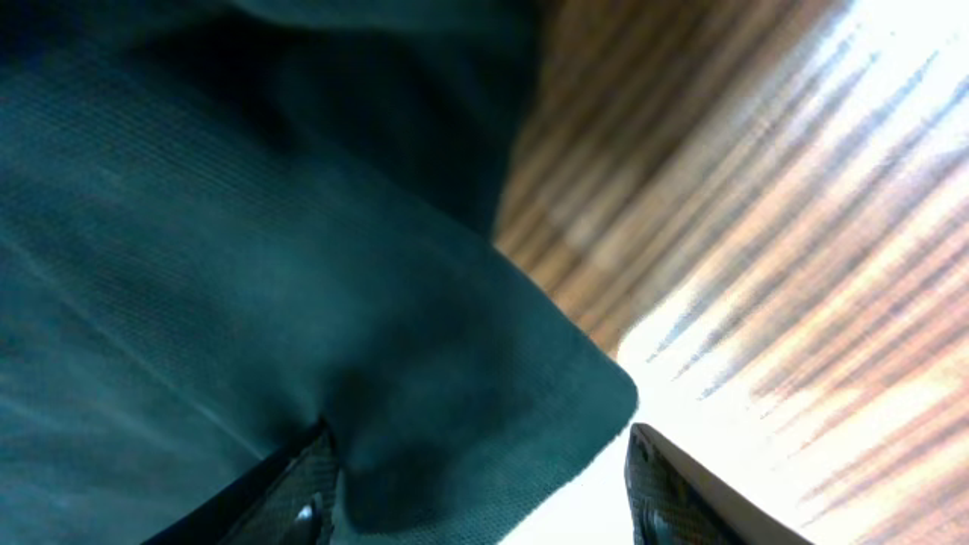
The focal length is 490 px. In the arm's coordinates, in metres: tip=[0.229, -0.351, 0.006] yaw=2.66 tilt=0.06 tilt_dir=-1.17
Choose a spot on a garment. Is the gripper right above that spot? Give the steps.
Garment: pixel (261, 286)
Spot straight below the gripper: (483, 407)
Error right in the picture ≈ -0.044 m
Error up in the picture ≈ 0.028 m
Picture right, in the arm's axes = (cos(yaw), sin(yaw)) = (cos(2.66), sin(2.66)) = (-0.886, 0.463)
Picture up, in the arm's axes = (-sin(yaw), cos(yaw)) = (-0.463, -0.886)
Move = error right × picture right + error up × picture up = -0.044 × (-0.886, 0.463) + 0.028 × (-0.463, -0.886) = (0.026, -0.045) m
New position = tip + move = (0.229, -0.351) + (0.026, -0.045) = (0.255, -0.396) m
Distance to move = √(0.026² + (-0.045)²) = 0.052 m
Lined up (within 0.02 m)? 0.052 ≥ 0.02, so no
